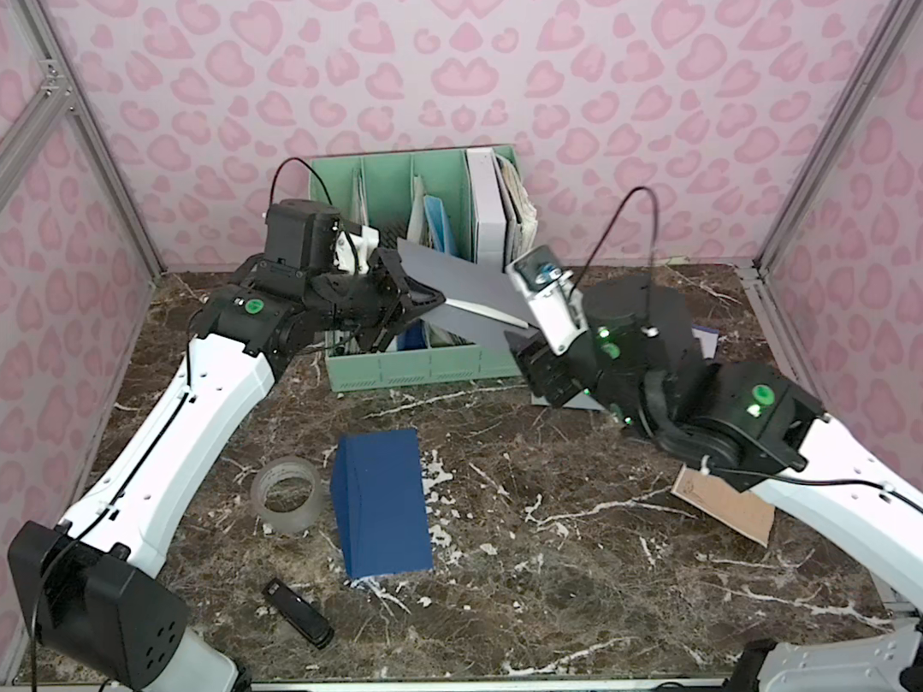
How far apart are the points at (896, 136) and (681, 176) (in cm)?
30.6
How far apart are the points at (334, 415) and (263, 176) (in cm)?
43.5
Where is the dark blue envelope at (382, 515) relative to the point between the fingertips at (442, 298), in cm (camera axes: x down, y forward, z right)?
30.5, 18.2, -8.2
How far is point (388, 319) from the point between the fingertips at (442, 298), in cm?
9.1
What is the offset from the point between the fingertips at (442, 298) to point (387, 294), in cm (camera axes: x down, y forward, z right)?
-0.2, -8.4, -5.9
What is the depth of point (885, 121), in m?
0.96
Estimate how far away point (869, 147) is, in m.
1.00
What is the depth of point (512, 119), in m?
1.05
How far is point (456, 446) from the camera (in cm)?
99.1
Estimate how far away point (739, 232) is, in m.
1.23
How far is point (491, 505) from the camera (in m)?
0.93
